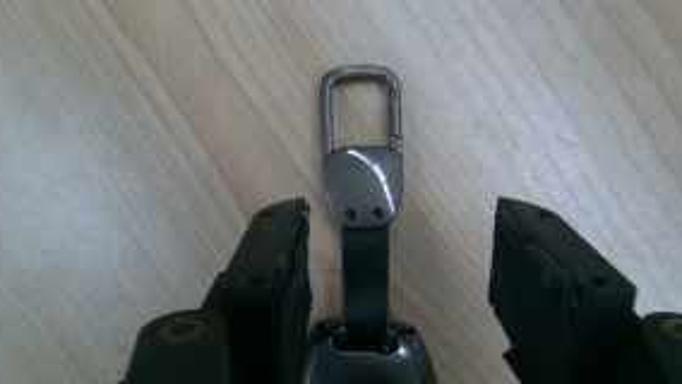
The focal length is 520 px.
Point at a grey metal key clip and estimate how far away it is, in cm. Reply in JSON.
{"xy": [363, 169], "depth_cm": 13.3}
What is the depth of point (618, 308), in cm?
7.1
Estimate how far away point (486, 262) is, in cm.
14.2
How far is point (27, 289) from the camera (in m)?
0.145
